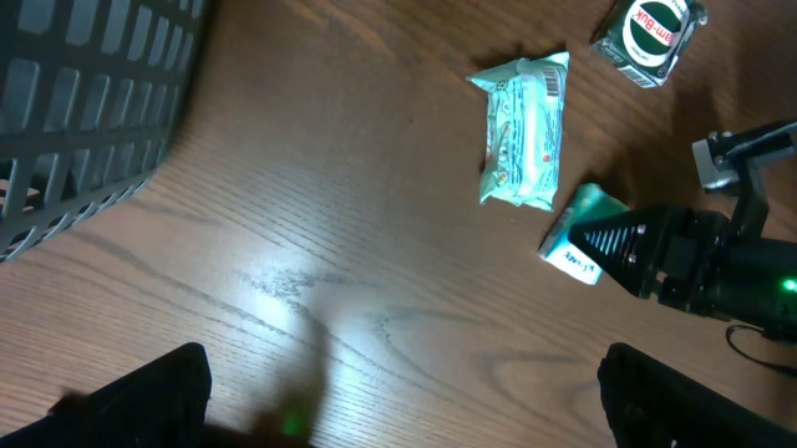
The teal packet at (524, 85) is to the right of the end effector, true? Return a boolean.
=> True
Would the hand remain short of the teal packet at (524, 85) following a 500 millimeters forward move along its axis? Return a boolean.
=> False
